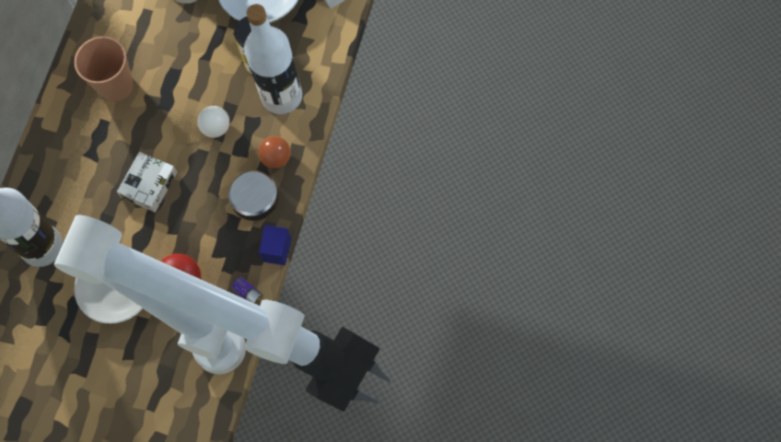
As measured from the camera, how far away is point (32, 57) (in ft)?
8.511

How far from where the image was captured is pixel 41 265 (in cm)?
201.2

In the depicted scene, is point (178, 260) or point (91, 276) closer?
point (91, 276)

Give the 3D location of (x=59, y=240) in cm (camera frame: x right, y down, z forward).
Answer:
(-57.8, 3.5, 201.0)

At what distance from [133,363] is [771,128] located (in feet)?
6.113

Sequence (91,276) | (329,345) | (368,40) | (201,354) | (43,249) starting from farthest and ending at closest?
(368,40) > (43,249) > (201,354) > (329,345) > (91,276)

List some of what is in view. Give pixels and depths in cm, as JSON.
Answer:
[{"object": "block", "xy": [274, 245], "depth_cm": 195.2}, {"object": "ball", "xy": [213, 122], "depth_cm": 203.5}]

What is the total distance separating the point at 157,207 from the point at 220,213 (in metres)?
0.114

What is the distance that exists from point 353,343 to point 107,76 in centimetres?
76.8

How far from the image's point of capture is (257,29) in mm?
1844

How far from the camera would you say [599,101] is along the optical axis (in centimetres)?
308.0

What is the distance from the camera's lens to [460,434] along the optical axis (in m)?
2.802

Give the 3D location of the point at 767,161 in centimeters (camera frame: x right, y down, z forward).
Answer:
(98.3, -15.5, 300.1)

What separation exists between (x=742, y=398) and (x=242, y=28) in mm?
1564

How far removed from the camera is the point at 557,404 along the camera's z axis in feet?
9.234

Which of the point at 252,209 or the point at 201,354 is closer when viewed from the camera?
the point at 201,354

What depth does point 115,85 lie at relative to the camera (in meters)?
2.047

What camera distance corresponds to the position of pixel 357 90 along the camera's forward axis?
312.5 cm
